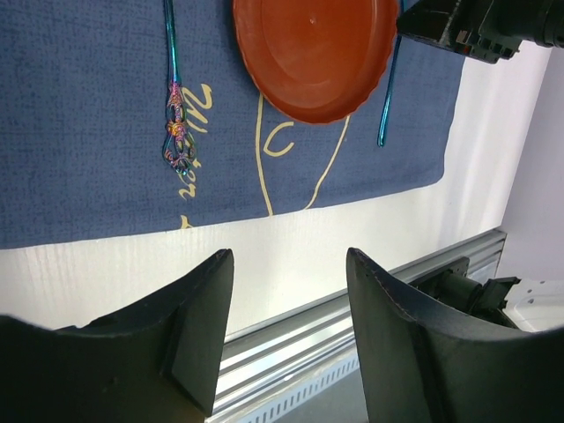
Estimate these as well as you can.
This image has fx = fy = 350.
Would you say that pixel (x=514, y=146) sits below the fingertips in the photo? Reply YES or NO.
NO

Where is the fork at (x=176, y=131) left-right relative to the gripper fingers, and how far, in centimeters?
left: 8 cm

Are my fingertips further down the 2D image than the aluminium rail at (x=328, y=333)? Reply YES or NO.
NO

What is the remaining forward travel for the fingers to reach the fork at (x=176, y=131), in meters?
0.12 m

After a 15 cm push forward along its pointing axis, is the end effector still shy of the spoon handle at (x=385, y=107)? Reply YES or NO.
YES

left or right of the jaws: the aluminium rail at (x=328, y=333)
right

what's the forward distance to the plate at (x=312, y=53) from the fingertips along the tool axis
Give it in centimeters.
22 cm

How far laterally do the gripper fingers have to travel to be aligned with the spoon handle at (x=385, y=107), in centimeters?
right: 11 cm

